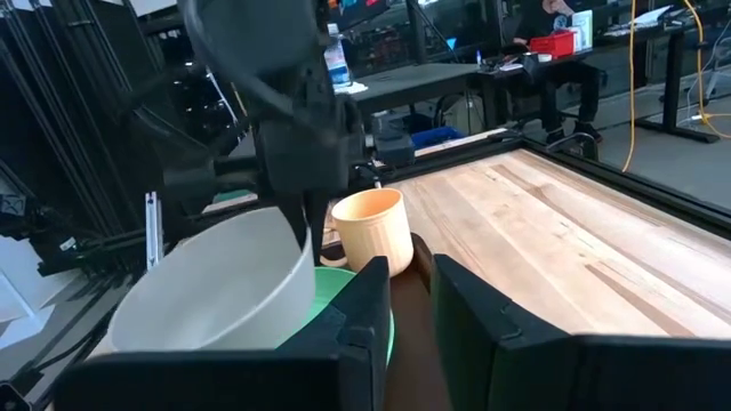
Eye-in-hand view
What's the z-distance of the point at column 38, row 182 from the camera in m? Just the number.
2.44
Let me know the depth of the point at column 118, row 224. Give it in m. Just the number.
2.65
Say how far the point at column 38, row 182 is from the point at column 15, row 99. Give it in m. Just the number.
0.53
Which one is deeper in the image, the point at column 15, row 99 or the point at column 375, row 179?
point at column 15, row 99
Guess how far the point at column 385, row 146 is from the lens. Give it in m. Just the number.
0.29
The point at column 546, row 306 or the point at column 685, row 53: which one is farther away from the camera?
point at column 685, row 53
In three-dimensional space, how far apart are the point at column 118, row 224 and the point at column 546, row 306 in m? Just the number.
3.05
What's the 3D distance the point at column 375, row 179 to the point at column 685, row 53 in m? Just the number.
3.66
